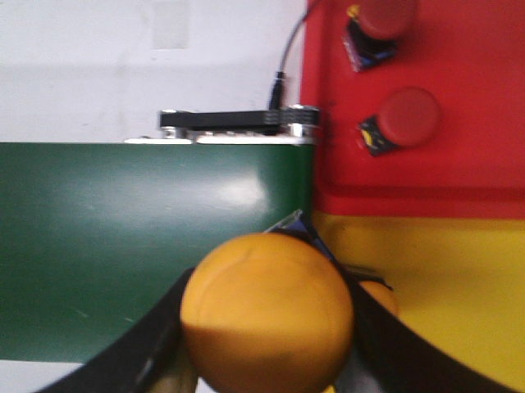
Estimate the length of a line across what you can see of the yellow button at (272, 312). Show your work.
True size: about 3.7 cm
Endpoints: (180, 312), (353, 312)
Size in pixels = 353 - 180 = 173 px
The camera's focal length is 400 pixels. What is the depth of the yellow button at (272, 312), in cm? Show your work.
Distance from the camera = focal length * true size / size in pixels = 400 * 3.7 / 173 = 8.6 cm
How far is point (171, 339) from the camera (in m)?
0.078
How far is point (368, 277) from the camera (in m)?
0.293
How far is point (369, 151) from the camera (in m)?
0.324
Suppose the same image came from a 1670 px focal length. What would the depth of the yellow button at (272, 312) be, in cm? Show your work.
Distance from the camera = focal length * true size / size in pixels = 1670 * 3.7 / 173 = 35.7 cm
